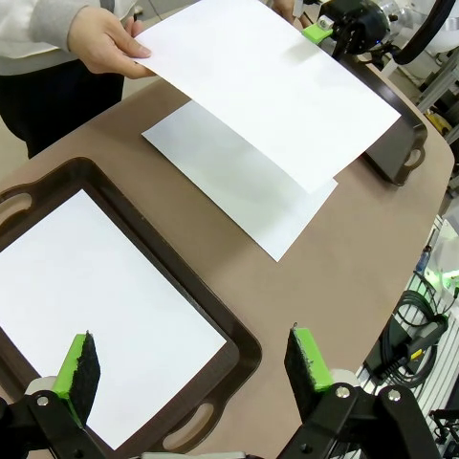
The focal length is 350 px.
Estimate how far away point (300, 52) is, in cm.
39.0
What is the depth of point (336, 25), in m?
0.36
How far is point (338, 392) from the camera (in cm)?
9.3
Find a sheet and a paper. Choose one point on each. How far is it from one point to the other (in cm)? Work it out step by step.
Sheet: at (239, 179), depth ≈ 55.0 cm
Paper: at (74, 276), depth ≈ 44.1 cm
Offset in the image plane ≈ 27.7 cm
Depth offset = 55.0 − 44.1 = 10.9 cm
Total distance = √(offset in the image plane² + depth offset²) = √(27.7² + 10.9²) = 29.8 cm
